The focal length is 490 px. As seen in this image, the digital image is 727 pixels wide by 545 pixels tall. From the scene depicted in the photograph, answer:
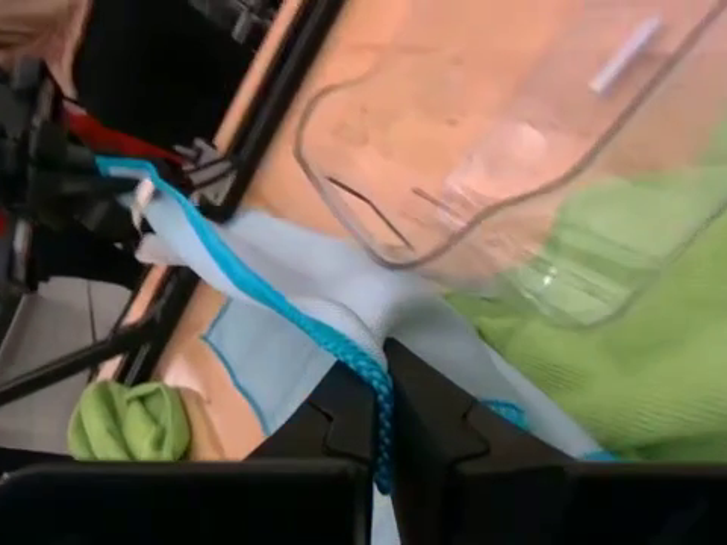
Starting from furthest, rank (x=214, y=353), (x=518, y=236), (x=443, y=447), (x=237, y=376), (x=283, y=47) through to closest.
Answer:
(x=283, y=47) > (x=214, y=353) > (x=237, y=376) > (x=518, y=236) > (x=443, y=447)

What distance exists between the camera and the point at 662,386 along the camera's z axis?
6.72 inches

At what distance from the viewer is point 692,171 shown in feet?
0.714

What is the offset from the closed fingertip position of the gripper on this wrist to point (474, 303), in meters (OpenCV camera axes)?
(0.058, -0.003, 0.162)

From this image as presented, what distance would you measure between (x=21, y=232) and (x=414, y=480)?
37.8 centimetres

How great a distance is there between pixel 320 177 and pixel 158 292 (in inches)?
11.43

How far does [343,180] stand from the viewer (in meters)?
0.427

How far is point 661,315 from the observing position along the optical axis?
0.635ft

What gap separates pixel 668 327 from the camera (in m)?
0.188

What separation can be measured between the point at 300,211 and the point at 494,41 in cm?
21.4

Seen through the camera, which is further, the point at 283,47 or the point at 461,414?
the point at 283,47

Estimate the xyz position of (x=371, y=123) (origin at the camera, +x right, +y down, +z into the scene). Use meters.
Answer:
(0.006, -0.128, 0.424)

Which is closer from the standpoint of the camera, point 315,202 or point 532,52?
point 532,52

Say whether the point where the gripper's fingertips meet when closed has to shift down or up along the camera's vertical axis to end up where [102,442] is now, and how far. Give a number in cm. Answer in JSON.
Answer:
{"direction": "down", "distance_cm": 16.7}

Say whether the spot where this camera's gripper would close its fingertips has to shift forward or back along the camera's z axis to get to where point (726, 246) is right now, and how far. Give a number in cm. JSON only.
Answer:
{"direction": "forward", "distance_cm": 7.8}

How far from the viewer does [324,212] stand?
429 mm

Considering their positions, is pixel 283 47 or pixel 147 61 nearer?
pixel 283 47

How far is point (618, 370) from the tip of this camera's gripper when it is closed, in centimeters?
12.3

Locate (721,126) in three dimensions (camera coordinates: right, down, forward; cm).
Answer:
(15.1, -6.2, 21.9)

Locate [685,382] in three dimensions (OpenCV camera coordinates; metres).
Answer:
(0.104, 0.036, 0.167)

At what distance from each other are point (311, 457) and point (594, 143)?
0.257 meters

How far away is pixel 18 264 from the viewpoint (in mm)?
333

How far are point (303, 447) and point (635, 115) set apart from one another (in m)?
0.257

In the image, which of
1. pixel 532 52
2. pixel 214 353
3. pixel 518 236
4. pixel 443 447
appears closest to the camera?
pixel 443 447

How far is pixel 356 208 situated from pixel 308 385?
145mm

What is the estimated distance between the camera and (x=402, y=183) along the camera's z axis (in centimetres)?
36.7

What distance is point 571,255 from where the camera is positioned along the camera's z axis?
0.800 feet
